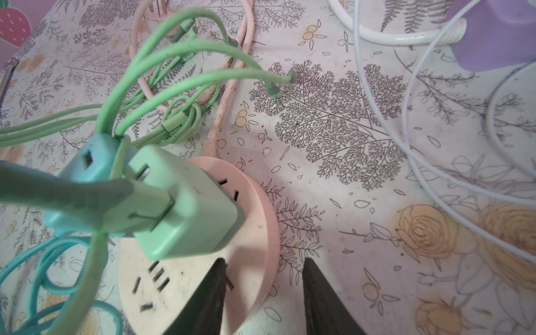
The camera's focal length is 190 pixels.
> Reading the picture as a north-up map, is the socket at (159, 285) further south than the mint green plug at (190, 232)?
yes
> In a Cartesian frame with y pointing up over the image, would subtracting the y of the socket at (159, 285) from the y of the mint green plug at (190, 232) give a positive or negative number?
positive
